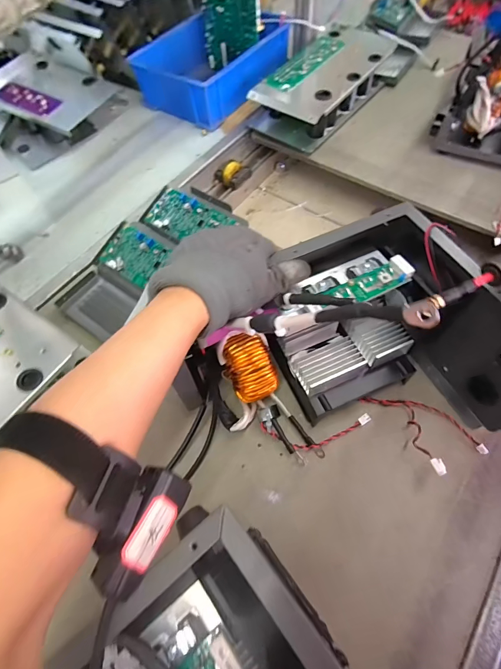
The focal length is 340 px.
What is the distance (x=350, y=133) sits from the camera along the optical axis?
64.3cm

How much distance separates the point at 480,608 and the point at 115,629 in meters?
0.31

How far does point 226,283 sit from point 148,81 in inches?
24.70

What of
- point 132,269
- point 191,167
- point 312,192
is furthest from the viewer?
point 312,192

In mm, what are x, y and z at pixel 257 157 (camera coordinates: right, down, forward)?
(14, -369, 708)

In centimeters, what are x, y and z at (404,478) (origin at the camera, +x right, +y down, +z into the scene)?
(16.2, 15.2, 35.8)

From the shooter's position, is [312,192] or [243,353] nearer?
[243,353]

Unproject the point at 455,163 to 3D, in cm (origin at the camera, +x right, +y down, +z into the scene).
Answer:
(35.7, -29.9, 59.3)

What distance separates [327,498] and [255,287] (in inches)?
9.36

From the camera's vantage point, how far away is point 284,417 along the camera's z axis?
38.7cm

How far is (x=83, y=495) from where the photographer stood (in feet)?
0.53

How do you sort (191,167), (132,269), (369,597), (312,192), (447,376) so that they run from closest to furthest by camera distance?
1. (369,597)
2. (447,376)
3. (132,269)
4. (191,167)
5. (312,192)

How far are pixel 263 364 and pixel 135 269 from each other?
0.24 metres

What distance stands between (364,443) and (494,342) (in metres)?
0.17

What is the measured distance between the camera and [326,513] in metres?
0.35

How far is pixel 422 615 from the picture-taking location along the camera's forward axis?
302 millimetres

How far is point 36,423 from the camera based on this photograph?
16.7cm

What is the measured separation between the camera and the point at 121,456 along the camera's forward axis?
18.0 cm

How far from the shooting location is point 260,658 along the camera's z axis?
0.20 m

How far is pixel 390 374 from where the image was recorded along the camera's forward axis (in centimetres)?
40.1

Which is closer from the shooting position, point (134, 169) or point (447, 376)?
point (447, 376)

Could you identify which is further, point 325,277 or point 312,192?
point 312,192

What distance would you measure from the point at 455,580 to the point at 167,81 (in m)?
0.84
